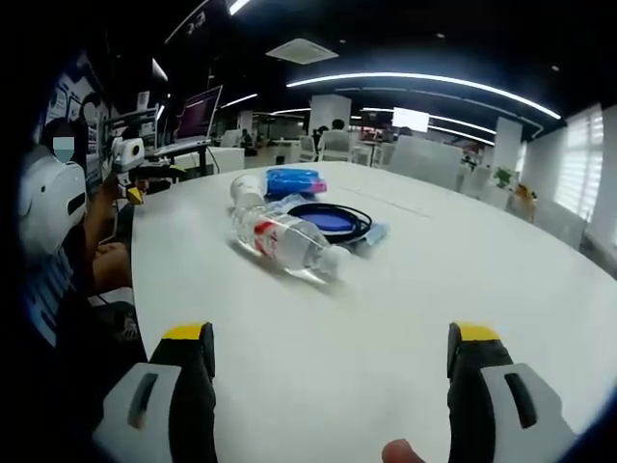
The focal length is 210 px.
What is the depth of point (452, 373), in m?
0.062
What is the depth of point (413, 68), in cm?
264.5
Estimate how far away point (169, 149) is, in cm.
54.9
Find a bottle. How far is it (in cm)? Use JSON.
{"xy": [285, 238], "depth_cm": 22.2}
